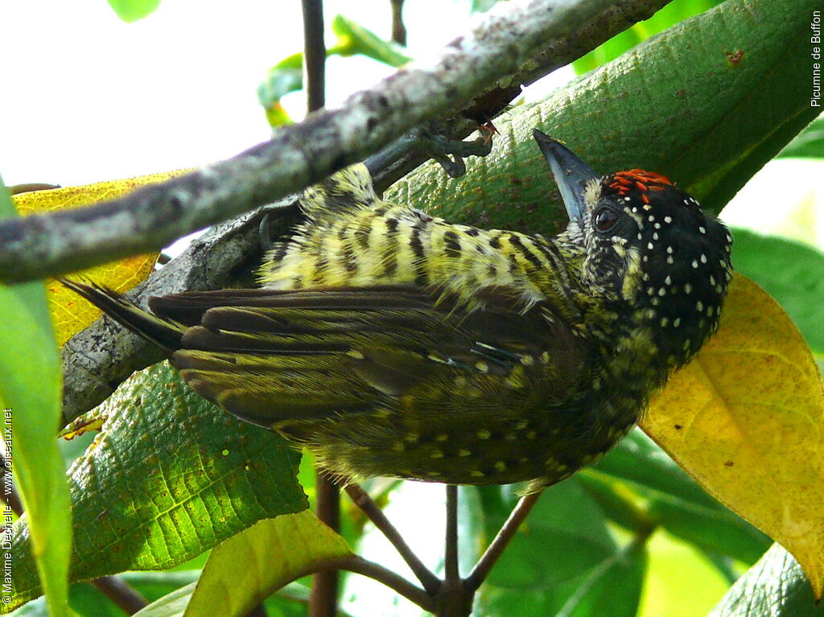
<question>Ignore everything else; how wide is the small bird at <455, 328>? Reply in plain English.</question>
<answer>I'd say 1.3 inches.</answer>
<question>Depth reading at the large green leaf at <166, 481>? Reply in plain English.</question>
<answer>6.7 inches, roughly.</answer>
<question>distance the large green leaf at <166, 481> and the small bird at <455, 328>
Reply in plain English.</question>
<answer>Somewhere around 1.6 inches.</answer>
<question>Checking: how far is the small bird at <455, 328> from my camera right now? Reply in plain English.</question>
<answer>Maybe 7.1 inches.</answer>
